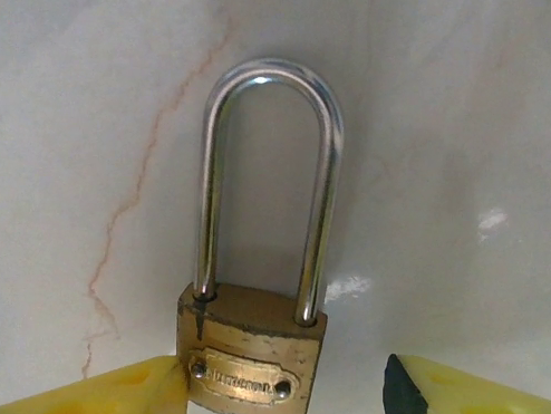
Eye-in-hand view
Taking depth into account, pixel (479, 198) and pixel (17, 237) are 4in apart.
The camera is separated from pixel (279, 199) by 3in.
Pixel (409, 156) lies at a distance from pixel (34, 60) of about 3in.
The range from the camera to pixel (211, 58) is 3in.
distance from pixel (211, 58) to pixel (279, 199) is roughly 1in
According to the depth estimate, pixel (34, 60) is 3in from the camera.
